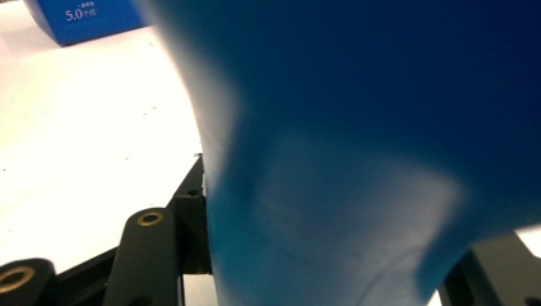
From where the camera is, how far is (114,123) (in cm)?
22.9

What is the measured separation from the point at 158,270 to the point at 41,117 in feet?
0.818

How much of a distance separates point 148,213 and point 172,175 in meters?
0.120

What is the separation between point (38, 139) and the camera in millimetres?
212

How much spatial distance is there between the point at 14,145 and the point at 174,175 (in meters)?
0.128

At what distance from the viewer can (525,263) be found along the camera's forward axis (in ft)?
0.193

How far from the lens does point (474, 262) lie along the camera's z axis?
60 mm

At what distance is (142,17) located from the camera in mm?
371

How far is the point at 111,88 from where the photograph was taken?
26.6cm

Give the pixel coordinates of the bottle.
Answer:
[357, 128]

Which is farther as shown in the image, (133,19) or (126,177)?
(133,19)

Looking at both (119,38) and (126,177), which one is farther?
(119,38)

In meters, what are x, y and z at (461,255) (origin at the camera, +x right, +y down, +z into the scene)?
(0.045, 0.024, 0.064)

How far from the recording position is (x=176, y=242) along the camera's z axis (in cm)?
6.6

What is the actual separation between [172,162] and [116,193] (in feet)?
0.133

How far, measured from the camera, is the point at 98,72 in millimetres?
288

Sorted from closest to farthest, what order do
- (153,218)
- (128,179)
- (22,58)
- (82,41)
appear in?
(153,218) → (128,179) → (22,58) → (82,41)

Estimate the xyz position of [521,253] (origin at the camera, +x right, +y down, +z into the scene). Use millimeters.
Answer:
(56, 22, 61)
